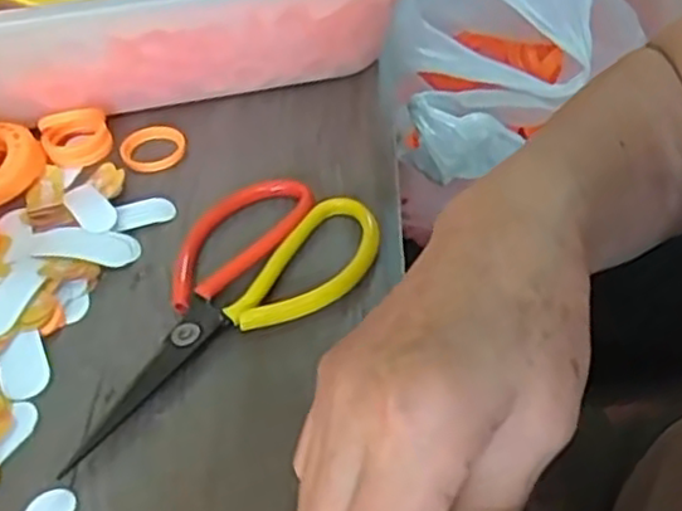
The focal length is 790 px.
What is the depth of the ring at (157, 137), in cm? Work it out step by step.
Edges: (119, 149), (186, 149)
True size ≈ 3.9 cm
Apparent size = 186 - 119 = 67 px
Depth = focal length · true size / apparent size = 790 · 3.9 / 67 = 46.0 cm
